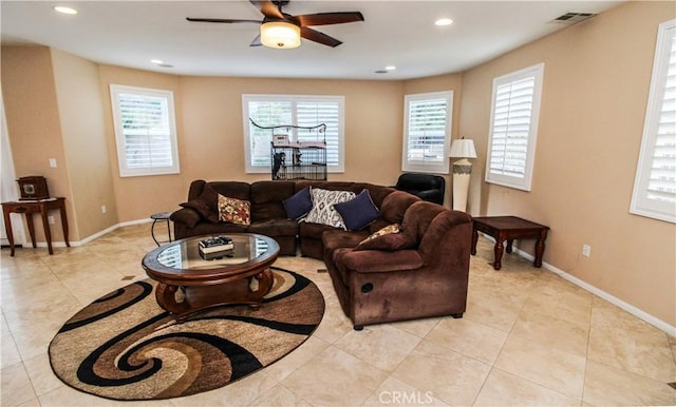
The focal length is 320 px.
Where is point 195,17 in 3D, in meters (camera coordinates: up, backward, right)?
(1.78, -3.03, -1.35)

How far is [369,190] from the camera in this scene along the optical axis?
13.4ft

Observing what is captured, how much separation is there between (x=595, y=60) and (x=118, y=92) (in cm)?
626

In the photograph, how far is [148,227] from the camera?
5.38 metres

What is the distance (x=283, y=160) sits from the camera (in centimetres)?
587

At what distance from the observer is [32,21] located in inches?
122

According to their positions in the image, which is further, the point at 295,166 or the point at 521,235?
the point at 295,166

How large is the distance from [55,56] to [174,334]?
406 centimetres

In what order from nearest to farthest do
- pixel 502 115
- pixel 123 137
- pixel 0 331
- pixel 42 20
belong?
pixel 0 331
pixel 42 20
pixel 502 115
pixel 123 137

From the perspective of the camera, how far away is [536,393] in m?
1.83

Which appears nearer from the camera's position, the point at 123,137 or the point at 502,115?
the point at 502,115

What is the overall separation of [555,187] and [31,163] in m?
6.49

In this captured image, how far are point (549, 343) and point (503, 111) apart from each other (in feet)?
10.1

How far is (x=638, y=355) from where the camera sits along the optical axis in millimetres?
2152

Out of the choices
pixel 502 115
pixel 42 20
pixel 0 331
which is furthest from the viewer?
pixel 502 115

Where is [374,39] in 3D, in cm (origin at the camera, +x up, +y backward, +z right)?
(189, -367, 42)

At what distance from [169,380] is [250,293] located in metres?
0.99

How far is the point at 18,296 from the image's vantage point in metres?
2.98

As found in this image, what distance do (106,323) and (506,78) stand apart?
5.11m

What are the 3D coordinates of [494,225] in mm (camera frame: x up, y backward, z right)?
(-246, -3609, 1779)

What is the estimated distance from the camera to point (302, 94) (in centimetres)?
596

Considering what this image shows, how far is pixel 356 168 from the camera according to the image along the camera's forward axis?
250 inches

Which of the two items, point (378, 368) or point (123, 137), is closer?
point (378, 368)
